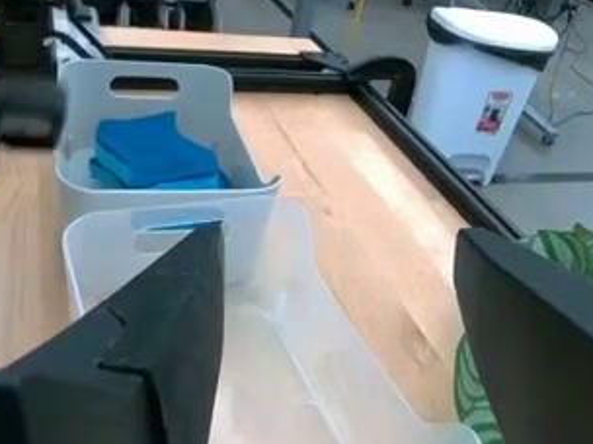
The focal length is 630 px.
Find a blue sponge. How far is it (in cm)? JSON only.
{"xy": [151, 158], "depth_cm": 46.6}
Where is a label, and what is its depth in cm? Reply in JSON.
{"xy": [502, 96], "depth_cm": 218.9}
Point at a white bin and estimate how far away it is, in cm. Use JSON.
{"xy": [488, 51], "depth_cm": 205.4}
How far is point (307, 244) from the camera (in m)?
0.38
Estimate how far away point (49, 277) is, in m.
0.40
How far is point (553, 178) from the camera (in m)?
2.62
